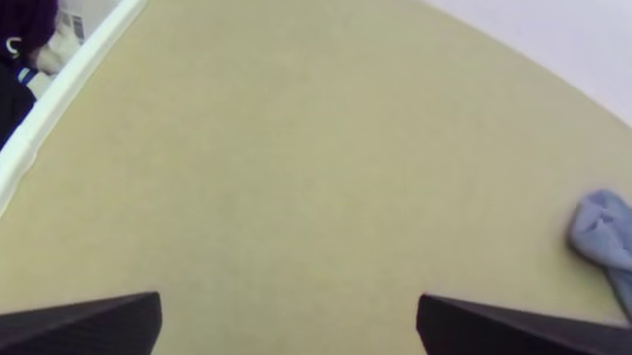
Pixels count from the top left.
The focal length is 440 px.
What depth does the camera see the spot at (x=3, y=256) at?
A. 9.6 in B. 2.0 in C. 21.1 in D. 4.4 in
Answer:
A.
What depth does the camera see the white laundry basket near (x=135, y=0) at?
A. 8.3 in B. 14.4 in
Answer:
B.
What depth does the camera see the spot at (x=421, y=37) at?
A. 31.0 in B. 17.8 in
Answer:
B.
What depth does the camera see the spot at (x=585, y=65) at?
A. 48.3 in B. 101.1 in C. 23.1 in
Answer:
C.
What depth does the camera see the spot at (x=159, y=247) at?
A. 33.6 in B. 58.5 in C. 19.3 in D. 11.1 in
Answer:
D.
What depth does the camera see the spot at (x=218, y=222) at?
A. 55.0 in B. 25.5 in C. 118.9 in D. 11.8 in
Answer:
D.
